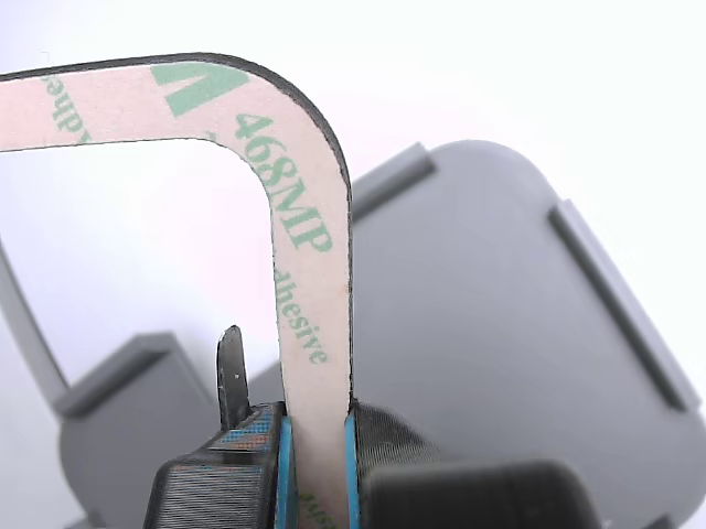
1. What is the depth value of the gray box at (475, 310)?
27.9 cm
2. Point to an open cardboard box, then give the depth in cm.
Can't see any open cardboard box
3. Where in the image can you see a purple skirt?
Not in view
